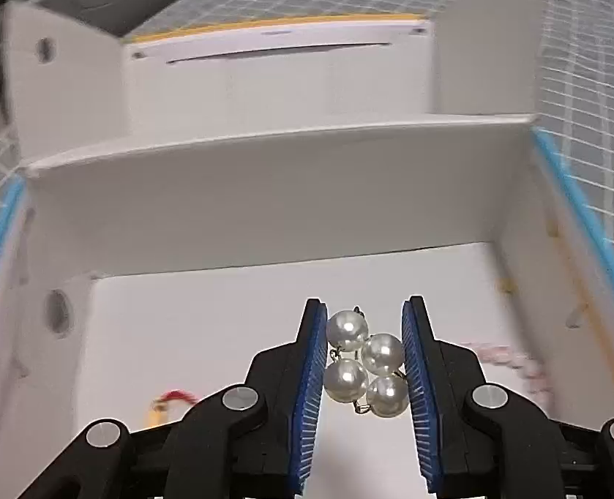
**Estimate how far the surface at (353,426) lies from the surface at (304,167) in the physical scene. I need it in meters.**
0.161 meters

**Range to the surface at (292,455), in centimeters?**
7.1 centimeters

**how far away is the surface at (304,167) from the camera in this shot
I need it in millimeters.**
266 millimeters

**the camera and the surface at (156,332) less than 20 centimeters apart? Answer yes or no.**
no

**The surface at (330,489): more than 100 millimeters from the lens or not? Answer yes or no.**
yes

